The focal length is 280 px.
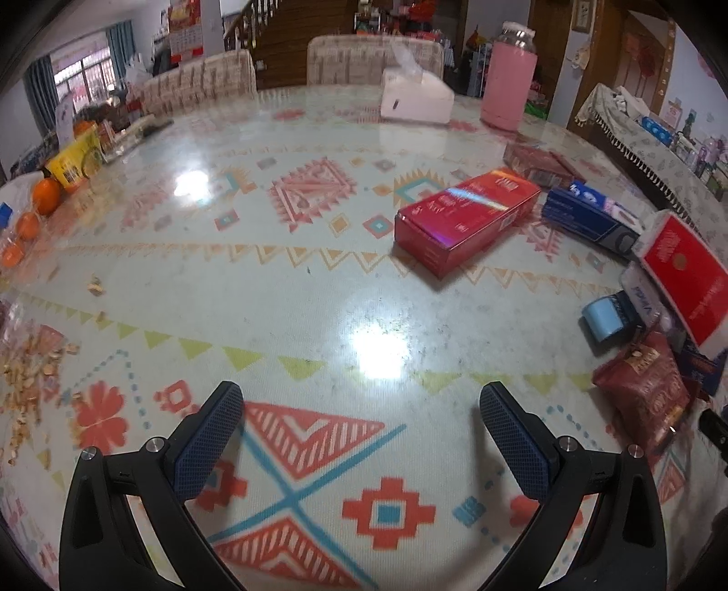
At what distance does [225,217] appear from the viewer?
0.188m

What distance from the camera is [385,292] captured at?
0.494ft

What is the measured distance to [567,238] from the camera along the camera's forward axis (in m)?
0.187

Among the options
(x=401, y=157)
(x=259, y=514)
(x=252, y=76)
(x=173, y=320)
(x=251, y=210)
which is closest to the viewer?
(x=259, y=514)

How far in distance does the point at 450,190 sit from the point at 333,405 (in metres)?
0.149

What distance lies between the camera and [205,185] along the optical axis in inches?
8.65

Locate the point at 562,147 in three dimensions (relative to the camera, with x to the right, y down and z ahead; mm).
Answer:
(344, -267, 335)

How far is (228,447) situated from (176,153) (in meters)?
0.379

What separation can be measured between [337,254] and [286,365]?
74 mm

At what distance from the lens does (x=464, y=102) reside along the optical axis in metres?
0.416

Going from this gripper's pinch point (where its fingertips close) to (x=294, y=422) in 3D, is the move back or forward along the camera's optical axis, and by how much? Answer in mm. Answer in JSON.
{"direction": "back", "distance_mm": 20}

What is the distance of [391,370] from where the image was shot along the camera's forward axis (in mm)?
125

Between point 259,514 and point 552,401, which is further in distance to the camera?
point 552,401

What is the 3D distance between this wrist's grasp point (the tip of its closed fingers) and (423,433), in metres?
0.040

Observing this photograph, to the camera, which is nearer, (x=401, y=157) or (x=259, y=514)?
(x=259, y=514)

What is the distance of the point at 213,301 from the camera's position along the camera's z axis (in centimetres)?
14.5

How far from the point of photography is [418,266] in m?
0.162

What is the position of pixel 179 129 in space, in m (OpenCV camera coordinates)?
(-0.330, -0.312, 0.352)

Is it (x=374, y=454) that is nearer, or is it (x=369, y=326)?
(x=374, y=454)

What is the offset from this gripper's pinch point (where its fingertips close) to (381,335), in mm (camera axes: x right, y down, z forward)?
(9, -19, 5)

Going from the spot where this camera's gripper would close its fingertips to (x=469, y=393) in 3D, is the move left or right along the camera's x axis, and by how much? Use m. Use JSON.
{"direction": "right", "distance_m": 0.050}

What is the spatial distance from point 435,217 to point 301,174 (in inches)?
5.29

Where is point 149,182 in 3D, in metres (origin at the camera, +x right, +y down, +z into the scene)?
(-0.255, -0.144, 0.239)

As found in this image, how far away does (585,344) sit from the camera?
13.1cm

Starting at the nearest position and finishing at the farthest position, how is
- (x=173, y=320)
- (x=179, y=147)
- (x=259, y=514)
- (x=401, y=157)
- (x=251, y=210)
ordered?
1. (x=259, y=514)
2. (x=173, y=320)
3. (x=251, y=210)
4. (x=401, y=157)
5. (x=179, y=147)

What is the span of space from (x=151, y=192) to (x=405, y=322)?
0.297 m

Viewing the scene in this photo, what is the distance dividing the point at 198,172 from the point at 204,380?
235 millimetres
